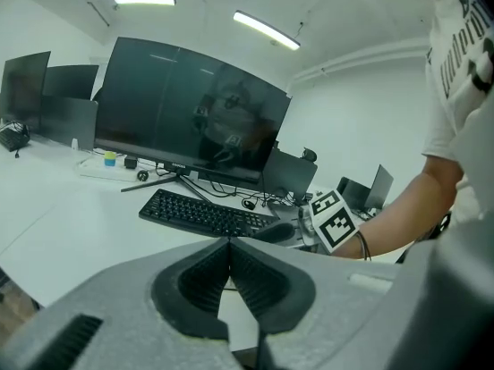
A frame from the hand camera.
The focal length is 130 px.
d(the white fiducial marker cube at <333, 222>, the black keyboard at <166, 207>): 38 cm
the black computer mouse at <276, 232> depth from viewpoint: 26 cm
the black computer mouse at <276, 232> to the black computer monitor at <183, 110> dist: 41 cm
